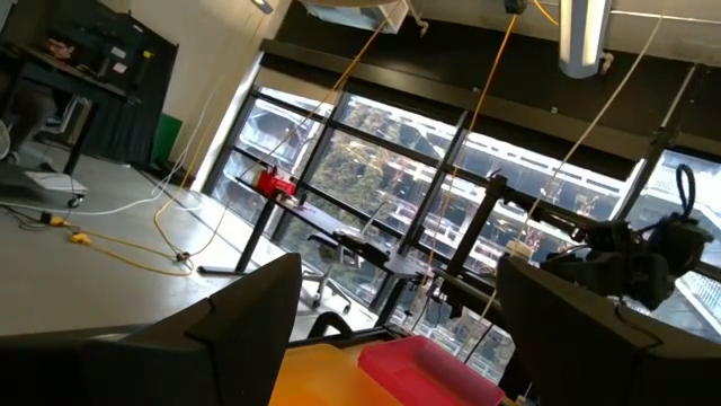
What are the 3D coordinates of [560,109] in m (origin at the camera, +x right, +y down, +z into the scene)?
(1.742, -0.856, 3.210)

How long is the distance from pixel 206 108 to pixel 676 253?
5.327m

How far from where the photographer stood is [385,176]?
3879 millimetres

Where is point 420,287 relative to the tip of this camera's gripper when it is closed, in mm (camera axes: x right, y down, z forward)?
(364, 509, 2292)

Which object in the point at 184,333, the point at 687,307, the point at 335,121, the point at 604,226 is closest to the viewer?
the point at 184,333

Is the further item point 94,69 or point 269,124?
point 269,124

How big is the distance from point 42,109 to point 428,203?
10.895 feet

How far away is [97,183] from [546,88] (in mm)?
4357

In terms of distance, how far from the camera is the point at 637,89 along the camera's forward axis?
298.3 centimetres

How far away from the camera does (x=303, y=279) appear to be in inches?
138.41

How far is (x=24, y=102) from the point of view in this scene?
272.1 centimetres

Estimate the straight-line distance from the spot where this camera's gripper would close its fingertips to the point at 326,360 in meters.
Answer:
0.426

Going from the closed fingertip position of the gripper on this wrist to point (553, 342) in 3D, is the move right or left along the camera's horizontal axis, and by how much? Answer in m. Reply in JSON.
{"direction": "right", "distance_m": 0.031}

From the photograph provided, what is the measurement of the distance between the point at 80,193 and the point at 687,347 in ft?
11.723

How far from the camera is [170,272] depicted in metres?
2.517

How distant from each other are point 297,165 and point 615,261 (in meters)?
4.108

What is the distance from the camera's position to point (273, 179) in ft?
8.772

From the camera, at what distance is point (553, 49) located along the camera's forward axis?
10.849 ft

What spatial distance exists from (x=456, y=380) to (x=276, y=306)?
0.672 meters

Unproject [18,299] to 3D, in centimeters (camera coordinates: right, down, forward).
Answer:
(-155.3, 41.7, 162.5)

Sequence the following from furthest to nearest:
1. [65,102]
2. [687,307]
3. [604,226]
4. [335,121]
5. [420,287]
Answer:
[335,121]
[65,102]
[687,307]
[420,287]
[604,226]

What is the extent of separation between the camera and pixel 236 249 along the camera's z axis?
3584 millimetres

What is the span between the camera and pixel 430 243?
3545mm

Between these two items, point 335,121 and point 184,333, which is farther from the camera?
point 335,121

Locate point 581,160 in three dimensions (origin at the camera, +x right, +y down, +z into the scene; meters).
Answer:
(1.902, -0.401, 3.159)

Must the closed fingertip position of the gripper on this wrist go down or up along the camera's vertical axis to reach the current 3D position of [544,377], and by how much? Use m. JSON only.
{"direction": "down", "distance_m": 0.020}

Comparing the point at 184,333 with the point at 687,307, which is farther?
the point at 687,307
